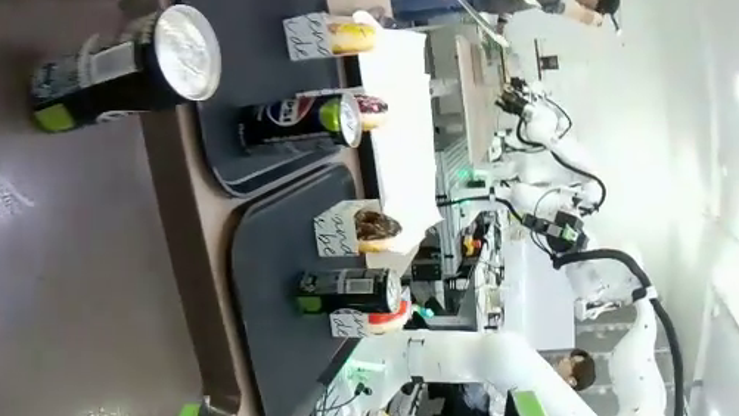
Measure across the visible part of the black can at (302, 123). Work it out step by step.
Physical size: about 11.9 cm
Opposite edges: (239, 130), (359, 117)
Apparent size = sqrt((359 - 239)^2 + (130 - 117)^2) = 121 px
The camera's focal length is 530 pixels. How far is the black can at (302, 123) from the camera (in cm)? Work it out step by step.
Distance from the camera = focal length * physical size / apparent size = 530 * 11.9 / 121 = 52.1 cm
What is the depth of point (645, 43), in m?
3.106
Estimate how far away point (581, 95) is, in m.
3.396
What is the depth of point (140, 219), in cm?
38.1
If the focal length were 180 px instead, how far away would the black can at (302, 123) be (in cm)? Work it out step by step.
Distance from the camera = focal length * physical size / apparent size = 180 * 11.9 / 121 = 17.7 cm
